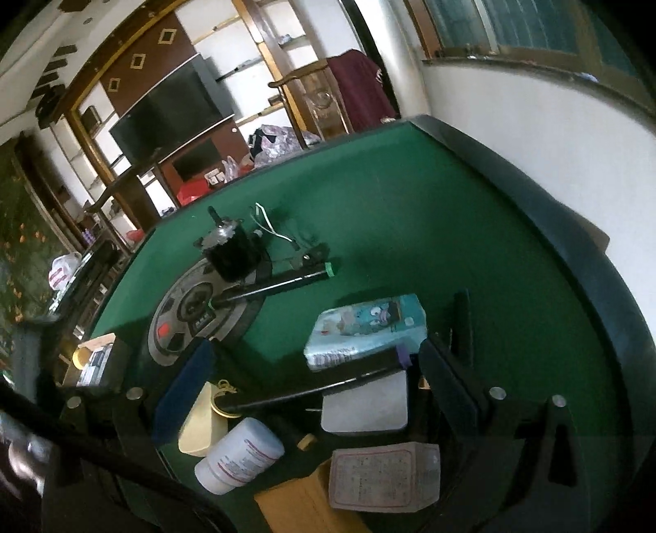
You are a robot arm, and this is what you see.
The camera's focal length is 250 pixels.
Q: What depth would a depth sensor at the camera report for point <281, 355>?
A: 19.7 centimetres.
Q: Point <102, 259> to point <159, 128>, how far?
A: 123.9 centimetres.
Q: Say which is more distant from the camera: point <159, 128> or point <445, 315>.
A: Point <159, 128>.
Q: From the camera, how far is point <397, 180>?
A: 31.3 centimetres.
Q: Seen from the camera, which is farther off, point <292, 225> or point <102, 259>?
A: Point <102, 259>.
